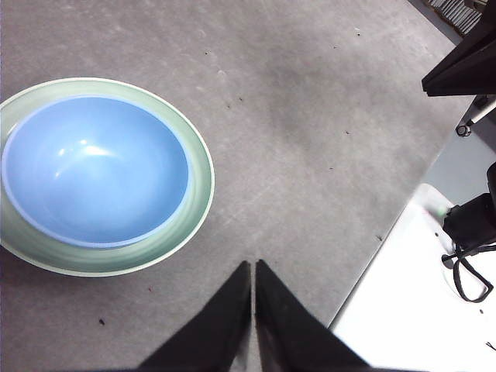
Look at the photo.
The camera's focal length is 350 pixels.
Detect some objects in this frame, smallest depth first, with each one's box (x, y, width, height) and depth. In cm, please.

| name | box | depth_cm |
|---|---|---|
| light green plate | [0, 78, 214, 199] | 26.4 |
| blue bowl | [2, 96, 187, 152] | 32.4 |

